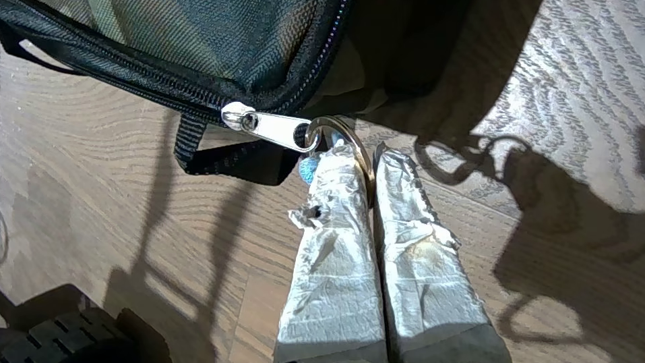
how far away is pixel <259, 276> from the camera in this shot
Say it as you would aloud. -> Fourteen inches.
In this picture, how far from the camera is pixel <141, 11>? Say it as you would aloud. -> Six inches.
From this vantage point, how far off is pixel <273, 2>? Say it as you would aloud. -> Five inches.
